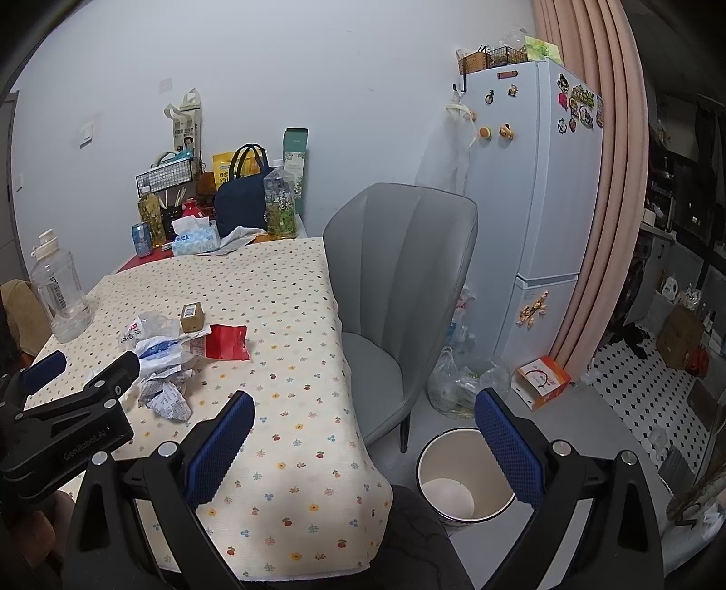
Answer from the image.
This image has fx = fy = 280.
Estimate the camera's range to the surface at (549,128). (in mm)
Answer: 604 millimeters
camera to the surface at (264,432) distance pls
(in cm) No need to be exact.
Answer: 24 centimeters
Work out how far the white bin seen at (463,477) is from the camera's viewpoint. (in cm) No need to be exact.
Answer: 66 centimeters
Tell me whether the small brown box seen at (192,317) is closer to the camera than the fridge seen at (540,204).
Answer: yep
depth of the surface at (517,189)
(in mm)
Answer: 833 millimeters
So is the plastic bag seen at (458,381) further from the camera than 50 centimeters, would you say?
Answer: yep
